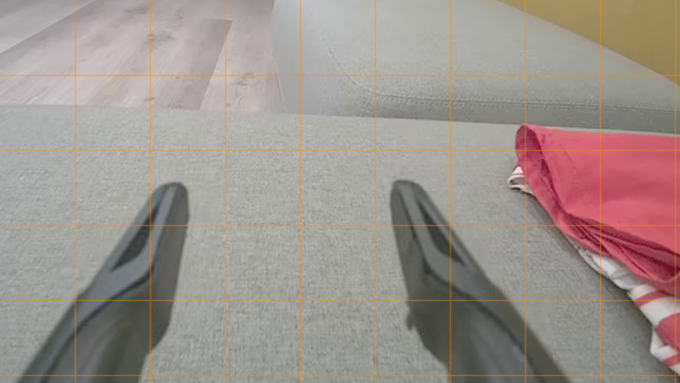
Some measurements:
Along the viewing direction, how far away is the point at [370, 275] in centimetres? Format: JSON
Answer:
{"result_cm": 25.5}
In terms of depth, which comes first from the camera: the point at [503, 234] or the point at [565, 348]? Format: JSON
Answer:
{"result": "point at [565, 348]"}
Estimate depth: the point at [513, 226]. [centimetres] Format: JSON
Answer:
{"result_cm": 30.7}
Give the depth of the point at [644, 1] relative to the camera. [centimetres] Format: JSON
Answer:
{"result_cm": 96.8}
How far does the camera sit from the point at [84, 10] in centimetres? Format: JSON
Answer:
{"result_cm": 217.5}
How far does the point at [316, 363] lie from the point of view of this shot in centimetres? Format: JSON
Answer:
{"result_cm": 20.6}
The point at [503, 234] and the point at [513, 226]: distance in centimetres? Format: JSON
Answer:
{"result_cm": 1.3}
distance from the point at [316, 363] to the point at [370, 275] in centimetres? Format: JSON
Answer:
{"result_cm": 6.0}
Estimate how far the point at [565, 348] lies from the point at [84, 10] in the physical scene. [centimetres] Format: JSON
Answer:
{"result_cm": 248.8}
